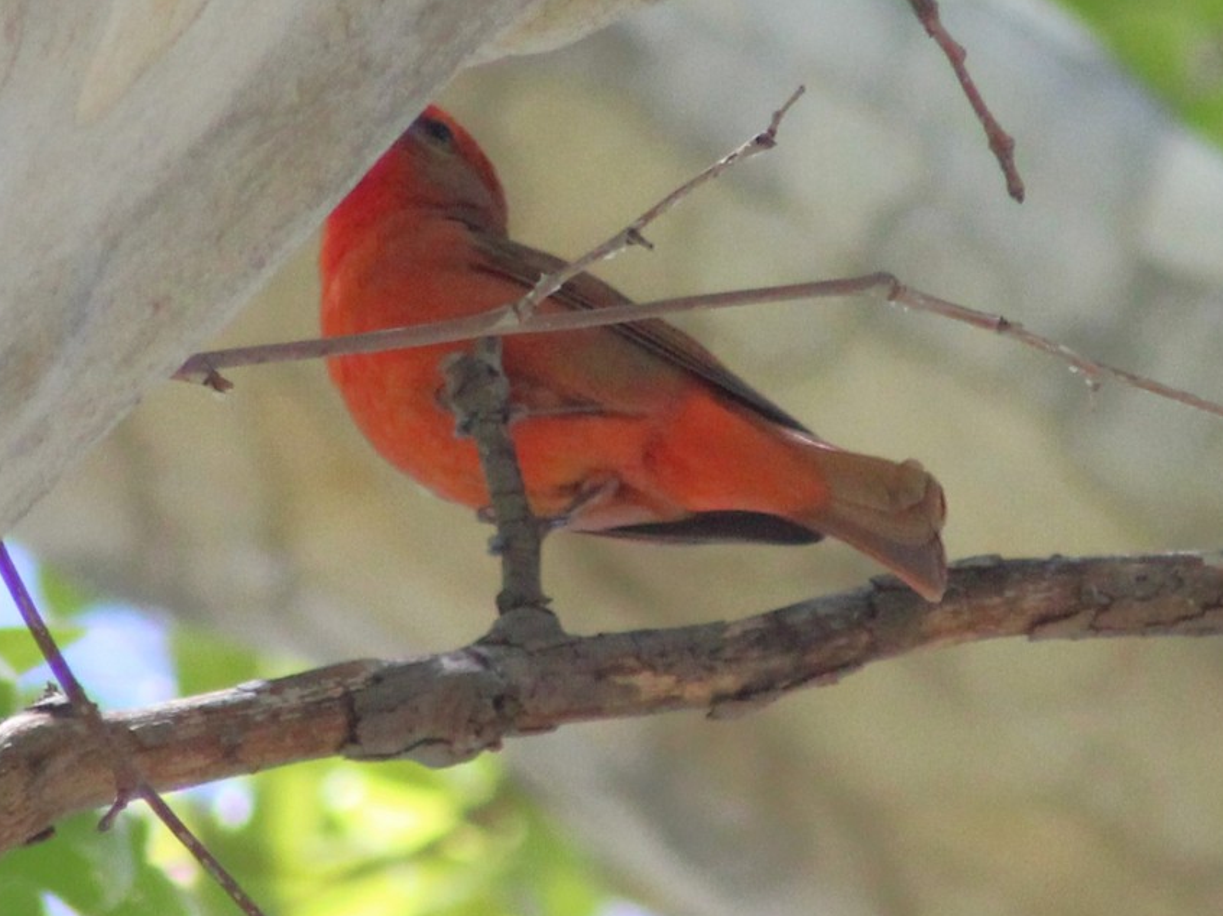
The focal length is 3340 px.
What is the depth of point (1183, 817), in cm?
87.1
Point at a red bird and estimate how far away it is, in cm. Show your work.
Pixel: (586, 386)
Opposite edges: (325, 236), (940, 588)
Size in pixels = √((940 - 325)² + (588 - 236)²) = 709 px
Physical size ≈ 14.5 cm
Distance from the camera = focal length × physical size / size in pixels = 3340 × 14.5 / 709 = 68.3 cm
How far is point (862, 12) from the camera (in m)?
0.904
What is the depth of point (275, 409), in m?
0.934
